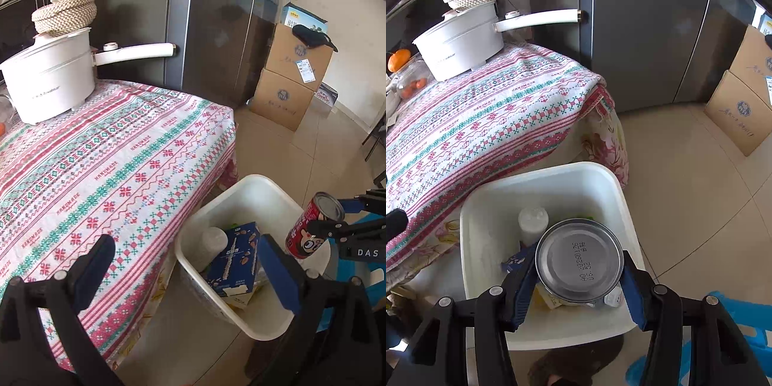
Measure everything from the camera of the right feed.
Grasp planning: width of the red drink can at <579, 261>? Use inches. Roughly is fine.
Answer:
2
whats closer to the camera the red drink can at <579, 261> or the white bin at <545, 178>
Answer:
red drink can
